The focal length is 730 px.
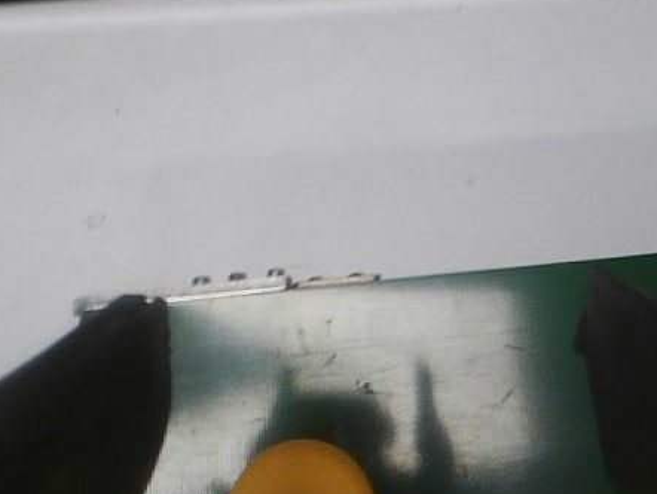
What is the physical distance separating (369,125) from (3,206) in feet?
0.578

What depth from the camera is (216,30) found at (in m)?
0.372

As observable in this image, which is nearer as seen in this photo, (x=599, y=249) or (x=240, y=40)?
(x=599, y=249)

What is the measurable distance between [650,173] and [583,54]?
0.071 meters

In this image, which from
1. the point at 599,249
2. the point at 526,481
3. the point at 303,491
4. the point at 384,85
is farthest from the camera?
the point at 384,85

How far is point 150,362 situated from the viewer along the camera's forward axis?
4.27 inches

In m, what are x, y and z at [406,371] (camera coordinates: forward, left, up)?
(0.267, -0.028, -0.044)

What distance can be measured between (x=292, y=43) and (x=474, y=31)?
9.6cm

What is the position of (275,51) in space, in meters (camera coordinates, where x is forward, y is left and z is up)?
(0.369, 0.027, 0.100)

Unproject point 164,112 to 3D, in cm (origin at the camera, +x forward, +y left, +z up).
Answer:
(36.2, 8.1, 6.7)

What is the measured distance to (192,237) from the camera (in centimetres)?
34.4

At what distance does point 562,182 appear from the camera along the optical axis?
1.129 ft

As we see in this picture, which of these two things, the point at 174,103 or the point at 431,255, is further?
the point at 174,103

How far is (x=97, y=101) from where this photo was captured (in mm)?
364

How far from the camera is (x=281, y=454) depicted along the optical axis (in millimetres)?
215

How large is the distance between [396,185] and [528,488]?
148mm

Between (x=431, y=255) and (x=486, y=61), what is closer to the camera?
(x=431, y=255)

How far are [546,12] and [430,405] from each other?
0.729ft

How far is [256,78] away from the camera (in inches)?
14.38

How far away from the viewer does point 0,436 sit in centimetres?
7.6

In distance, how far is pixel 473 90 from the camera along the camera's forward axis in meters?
0.360

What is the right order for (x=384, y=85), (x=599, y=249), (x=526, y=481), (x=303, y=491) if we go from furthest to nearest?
(x=384, y=85) → (x=599, y=249) → (x=526, y=481) → (x=303, y=491)
